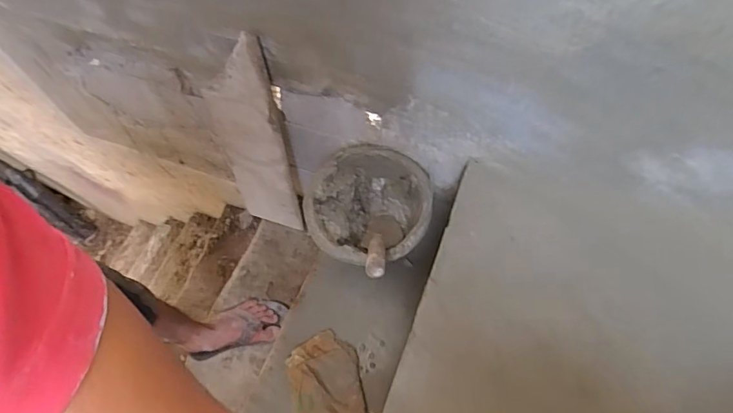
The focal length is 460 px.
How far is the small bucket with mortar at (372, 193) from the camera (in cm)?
99.3
